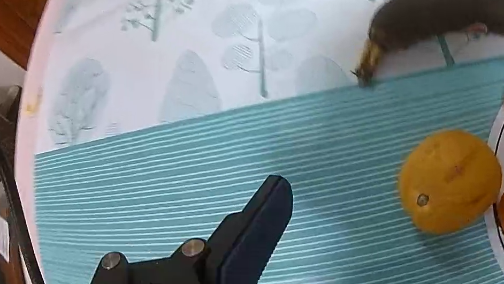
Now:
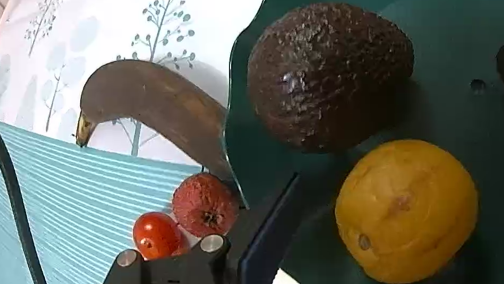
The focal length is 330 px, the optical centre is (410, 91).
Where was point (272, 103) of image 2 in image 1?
out of view
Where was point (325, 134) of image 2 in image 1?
out of view
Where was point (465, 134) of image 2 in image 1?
out of view
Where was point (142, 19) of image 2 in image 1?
out of view
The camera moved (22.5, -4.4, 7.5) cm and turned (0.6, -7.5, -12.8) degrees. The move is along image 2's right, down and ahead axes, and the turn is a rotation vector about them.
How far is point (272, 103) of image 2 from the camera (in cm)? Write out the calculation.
Match in image 1: out of view, so can't triangulate
Depth by eye ≈ 11.1 cm
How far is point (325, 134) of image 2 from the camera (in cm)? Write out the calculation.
Match in image 1: out of view, so can't triangulate
Depth by eye ≈ 11.4 cm
